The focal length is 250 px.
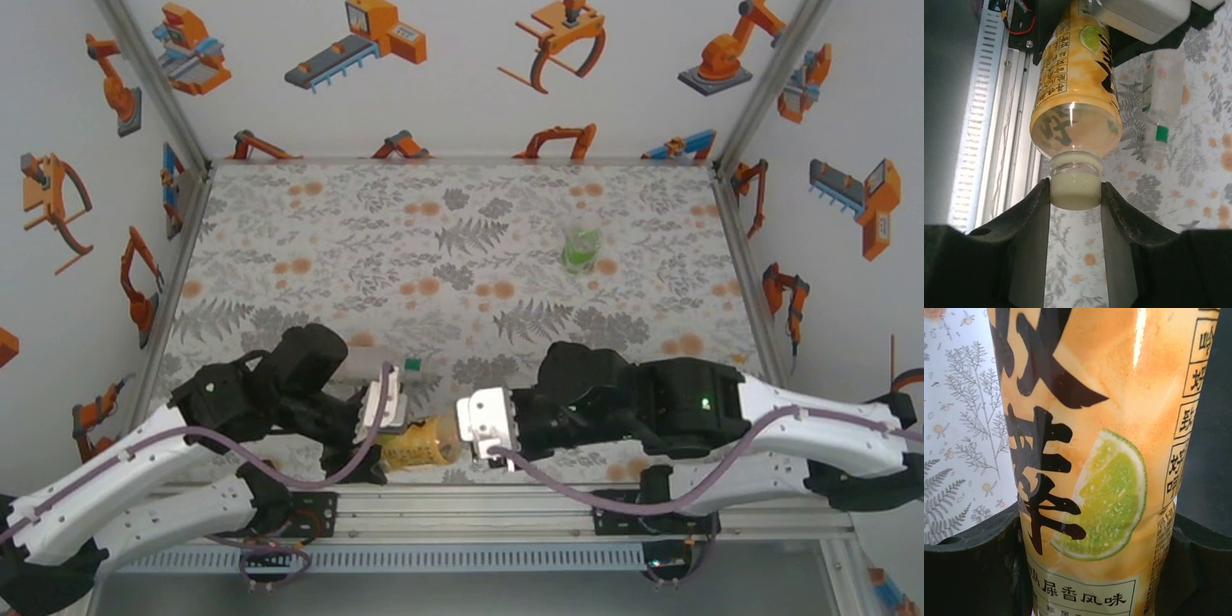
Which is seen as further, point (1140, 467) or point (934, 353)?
point (934, 353)

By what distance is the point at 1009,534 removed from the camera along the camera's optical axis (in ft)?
0.283

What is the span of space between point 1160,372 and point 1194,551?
4.9 cm

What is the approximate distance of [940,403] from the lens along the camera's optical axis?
0.306 metres

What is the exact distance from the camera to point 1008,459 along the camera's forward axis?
31.3 centimetres

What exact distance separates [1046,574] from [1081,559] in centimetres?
1.8

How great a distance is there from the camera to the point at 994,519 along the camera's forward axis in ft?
0.315

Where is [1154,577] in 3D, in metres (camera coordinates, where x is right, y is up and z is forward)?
(0.026, -0.039, 0.084)

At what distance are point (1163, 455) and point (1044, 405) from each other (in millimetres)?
31

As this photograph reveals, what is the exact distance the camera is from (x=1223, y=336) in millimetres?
351

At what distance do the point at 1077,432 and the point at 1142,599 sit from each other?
65mm

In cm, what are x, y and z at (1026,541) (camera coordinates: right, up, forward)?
(-1.7, -2.7, 8.6)

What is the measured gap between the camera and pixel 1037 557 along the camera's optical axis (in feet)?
0.270

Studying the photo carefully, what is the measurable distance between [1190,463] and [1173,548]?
0.290m

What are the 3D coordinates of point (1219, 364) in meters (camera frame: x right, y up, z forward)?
(0.204, 0.140, 0.350)

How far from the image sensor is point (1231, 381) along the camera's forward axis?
1.151 ft

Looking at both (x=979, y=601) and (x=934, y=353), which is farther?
(x=934, y=353)

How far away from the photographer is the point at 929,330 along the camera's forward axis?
30.7 cm

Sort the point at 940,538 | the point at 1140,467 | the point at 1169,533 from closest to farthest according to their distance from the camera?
the point at 1140,467
the point at 1169,533
the point at 940,538

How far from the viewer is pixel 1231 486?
0.346 metres

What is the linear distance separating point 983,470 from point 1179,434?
28.5 cm

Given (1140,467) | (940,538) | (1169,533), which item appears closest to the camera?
(1140,467)

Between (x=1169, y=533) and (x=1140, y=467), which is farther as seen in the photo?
(x=1169, y=533)
